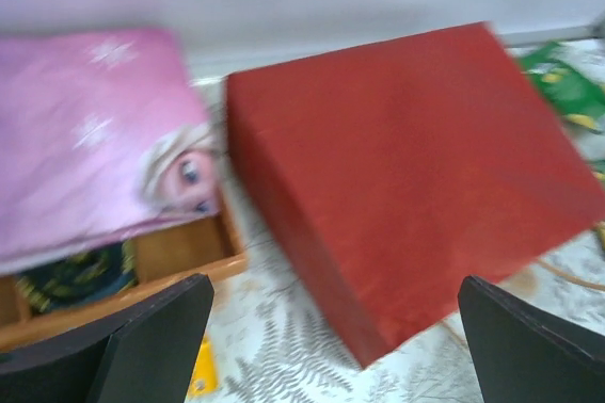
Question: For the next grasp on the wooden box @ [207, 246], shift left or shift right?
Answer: Left

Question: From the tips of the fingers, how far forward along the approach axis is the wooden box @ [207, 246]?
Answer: About 16.9 centimeters

